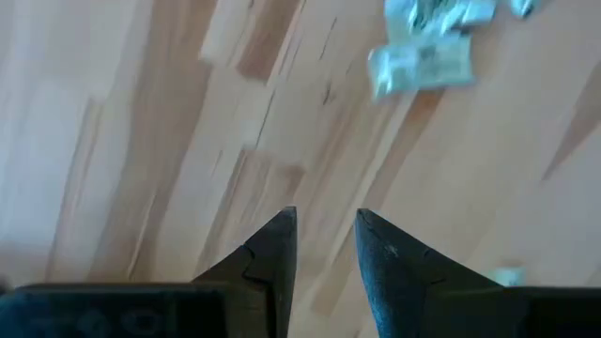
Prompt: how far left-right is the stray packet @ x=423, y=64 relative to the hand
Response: 6.2 centimeters right, roughly.

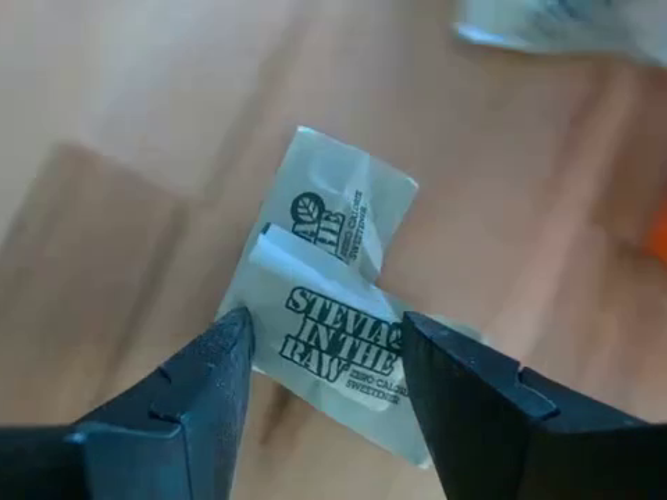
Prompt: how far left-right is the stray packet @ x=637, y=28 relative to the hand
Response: 8.7 centimeters right, roughly.

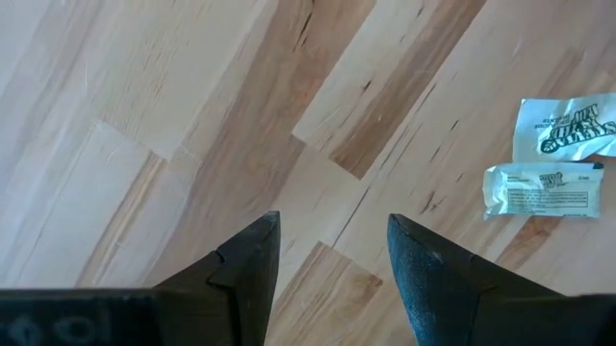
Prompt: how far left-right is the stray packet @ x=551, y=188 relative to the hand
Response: 11.5 centimeters right, roughly.

